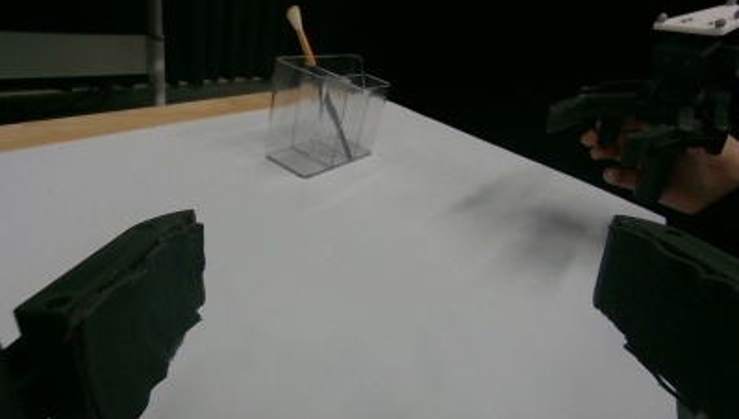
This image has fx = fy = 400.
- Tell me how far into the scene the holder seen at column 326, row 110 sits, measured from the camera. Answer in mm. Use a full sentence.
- From the lens, the holder seen at column 326, row 110 is about 378 millimetres away.
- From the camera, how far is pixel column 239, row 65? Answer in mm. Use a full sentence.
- The range from the camera to pixel column 239, row 65 is 2672 millimetres.
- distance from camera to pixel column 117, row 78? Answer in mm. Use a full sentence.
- In this image, the depth of pixel column 117, row 78 is roughly 2048 millimetres.
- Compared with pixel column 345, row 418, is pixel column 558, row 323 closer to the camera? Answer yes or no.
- No.
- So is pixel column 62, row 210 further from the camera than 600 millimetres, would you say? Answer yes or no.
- No.
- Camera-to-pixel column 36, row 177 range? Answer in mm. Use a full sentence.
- The range from the camera to pixel column 36, row 177 is 303 millimetres.
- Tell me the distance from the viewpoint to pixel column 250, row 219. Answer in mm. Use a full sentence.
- The distance between the lens and pixel column 250, row 219 is 321 millimetres.
